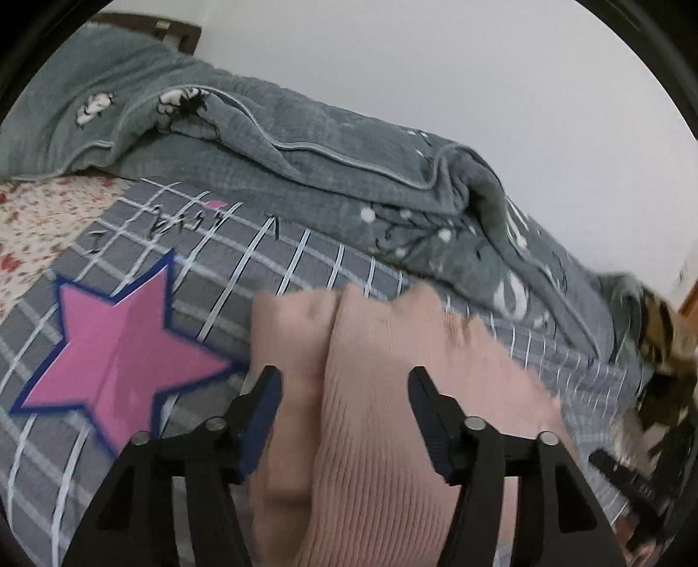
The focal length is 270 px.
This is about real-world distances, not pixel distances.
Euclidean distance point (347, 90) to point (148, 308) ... 73 cm.
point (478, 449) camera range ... 6 cm.
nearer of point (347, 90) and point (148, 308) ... Point (148, 308).
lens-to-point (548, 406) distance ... 28 cm.
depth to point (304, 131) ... 30 cm.
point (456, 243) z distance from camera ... 34 cm.
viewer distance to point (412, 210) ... 34 cm.
